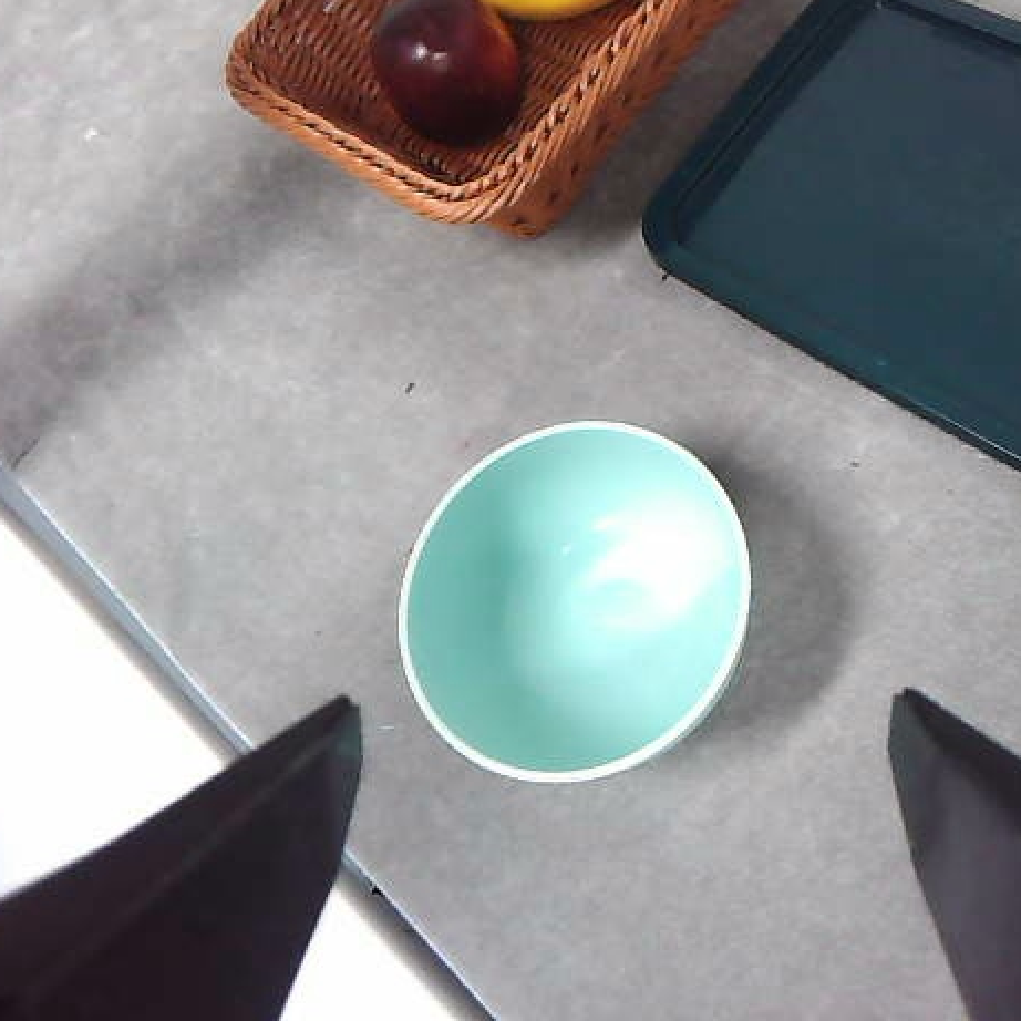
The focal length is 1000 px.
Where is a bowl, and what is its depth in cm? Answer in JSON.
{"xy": [574, 601], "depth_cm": 37.6}
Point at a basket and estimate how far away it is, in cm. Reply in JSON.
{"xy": [530, 147], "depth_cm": 39.0}
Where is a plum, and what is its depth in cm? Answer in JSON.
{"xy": [446, 63], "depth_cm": 42.9}
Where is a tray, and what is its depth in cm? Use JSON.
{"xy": [1006, 244], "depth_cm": 37.8}
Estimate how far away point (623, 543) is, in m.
0.38
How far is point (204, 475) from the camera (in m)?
0.46
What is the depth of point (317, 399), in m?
0.46
